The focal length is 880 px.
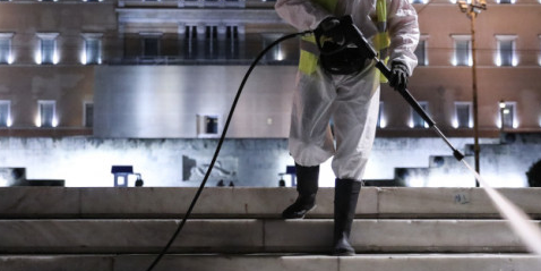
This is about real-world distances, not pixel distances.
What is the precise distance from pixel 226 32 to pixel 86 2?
21.7 feet

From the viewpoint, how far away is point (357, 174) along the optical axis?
211 inches

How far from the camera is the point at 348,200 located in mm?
5333

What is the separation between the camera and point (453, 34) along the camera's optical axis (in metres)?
40.7

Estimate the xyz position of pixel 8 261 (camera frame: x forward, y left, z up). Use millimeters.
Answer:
(5106, 1539, -740)

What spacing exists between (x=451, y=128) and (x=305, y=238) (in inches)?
1354

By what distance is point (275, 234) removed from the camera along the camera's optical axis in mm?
5532

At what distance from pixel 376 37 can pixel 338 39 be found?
1.59ft

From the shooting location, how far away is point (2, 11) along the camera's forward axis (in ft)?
128

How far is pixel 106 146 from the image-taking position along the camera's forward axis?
31.1 m

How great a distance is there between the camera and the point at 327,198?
5968 mm

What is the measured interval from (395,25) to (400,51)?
0.31 metres

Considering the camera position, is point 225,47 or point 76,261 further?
point 225,47

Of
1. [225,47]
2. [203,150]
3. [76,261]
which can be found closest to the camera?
[76,261]

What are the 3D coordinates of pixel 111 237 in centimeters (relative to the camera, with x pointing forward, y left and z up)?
(547, 99, -64)

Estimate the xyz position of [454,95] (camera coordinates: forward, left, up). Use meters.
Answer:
(40.01, -8.22, 1.79)

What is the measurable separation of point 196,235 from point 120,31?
113 feet

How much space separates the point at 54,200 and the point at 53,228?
46 centimetres

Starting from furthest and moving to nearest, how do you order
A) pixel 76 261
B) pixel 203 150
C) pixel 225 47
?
pixel 225 47 → pixel 203 150 → pixel 76 261

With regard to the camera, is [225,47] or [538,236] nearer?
[538,236]

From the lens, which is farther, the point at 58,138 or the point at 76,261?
the point at 58,138

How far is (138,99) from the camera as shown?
35.6m

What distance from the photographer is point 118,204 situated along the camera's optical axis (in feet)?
19.4
